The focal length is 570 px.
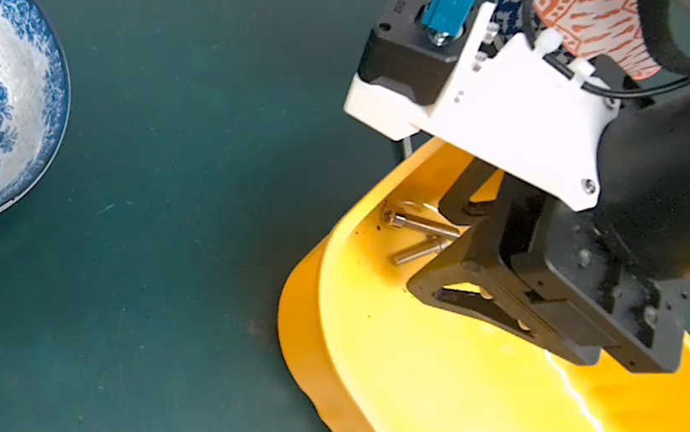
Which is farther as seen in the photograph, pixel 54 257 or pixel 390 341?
pixel 390 341

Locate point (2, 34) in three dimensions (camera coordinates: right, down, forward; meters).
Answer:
(-0.148, -0.075, 0.215)

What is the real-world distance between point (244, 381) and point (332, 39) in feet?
0.670

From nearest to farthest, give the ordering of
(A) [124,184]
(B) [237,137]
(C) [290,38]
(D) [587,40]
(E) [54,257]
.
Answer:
1. (E) [54,257]
2. (A) [124,184]
3. (B) [237,137]
4. (C) [290,38]
5. (D) [587,40]

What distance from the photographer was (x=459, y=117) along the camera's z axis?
0.211 meters

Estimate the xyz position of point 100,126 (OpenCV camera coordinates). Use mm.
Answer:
(-123, -42, 266)

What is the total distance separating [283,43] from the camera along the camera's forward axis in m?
0.344

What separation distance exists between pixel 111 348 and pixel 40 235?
5.9cm

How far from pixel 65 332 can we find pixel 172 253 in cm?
6.3

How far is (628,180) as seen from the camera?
223 mm

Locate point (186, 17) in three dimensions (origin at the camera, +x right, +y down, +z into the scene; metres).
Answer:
(-0.090, -0.107, 0.312)

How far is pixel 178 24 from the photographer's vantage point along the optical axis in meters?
0.308

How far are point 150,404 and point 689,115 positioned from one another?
0.709 ft

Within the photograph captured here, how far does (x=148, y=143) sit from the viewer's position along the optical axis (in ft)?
0.911

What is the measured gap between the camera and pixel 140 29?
0.293 m

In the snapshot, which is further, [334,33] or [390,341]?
[334,33]

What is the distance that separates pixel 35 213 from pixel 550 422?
0.294 metres

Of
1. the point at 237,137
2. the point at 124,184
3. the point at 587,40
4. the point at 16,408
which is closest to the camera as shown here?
the point at 16,408

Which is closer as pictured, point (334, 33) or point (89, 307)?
point (89, 307)

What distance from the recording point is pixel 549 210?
228 millimetres

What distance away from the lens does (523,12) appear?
37.0 cm

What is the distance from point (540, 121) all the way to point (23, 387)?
22.0 cm

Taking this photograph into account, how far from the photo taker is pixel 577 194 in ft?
0.746
